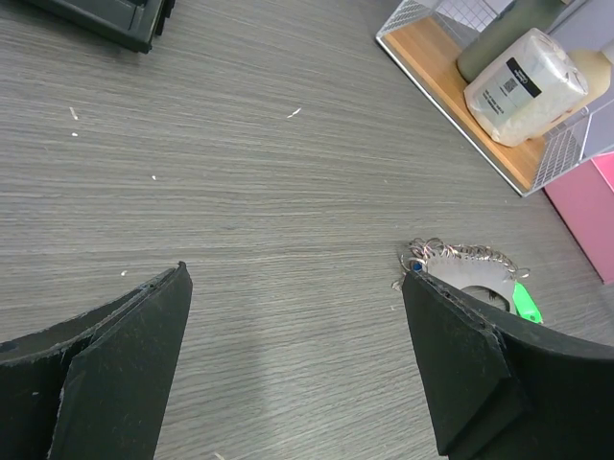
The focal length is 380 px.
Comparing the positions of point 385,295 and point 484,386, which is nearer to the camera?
point 484,386

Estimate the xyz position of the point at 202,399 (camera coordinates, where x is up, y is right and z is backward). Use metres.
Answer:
(-0.095, -0.059, -0.212)

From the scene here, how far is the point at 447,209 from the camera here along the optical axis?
415 millimetres

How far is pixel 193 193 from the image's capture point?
0.881ft

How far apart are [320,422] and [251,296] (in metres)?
0.092

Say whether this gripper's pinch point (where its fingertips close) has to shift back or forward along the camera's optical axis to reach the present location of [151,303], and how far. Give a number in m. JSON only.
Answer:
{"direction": "back", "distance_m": 0.041}

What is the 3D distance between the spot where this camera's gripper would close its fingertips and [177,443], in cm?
12.3

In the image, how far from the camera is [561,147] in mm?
552

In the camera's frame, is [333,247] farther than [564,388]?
Yes

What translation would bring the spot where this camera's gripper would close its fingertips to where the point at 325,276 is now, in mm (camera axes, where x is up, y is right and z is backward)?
(-16, 17, -143)

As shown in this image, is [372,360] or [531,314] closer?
[372,360]

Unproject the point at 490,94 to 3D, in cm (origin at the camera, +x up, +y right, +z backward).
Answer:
(18.4, 24.4, -49.8)

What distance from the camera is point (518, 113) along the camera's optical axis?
1.588 feet

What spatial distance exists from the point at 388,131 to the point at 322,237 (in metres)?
0.185

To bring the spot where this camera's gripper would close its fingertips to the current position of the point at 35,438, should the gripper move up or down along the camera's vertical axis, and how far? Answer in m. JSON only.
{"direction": "down", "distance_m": 0.018}

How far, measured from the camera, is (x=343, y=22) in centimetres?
49.4

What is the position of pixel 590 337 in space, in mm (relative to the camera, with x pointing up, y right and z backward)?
(-125, 335, -441)

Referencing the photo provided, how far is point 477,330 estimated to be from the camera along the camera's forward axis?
8.9cm

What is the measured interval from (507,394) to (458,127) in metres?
0.497

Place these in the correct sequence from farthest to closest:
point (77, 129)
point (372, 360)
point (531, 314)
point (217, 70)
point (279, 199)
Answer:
1. point (531, 314)
2. point (217, 70)
3. point (279, 199)
4. point (372, 360)
5. point (77, 129)

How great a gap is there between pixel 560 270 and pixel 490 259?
146 mm

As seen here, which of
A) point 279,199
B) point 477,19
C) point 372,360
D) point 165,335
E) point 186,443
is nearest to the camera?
point 165,335

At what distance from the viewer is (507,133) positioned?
0.509m

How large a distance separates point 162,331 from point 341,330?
179 mm

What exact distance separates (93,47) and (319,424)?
12.42 inches

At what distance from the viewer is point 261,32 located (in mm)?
395

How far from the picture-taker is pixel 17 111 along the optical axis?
0.233m
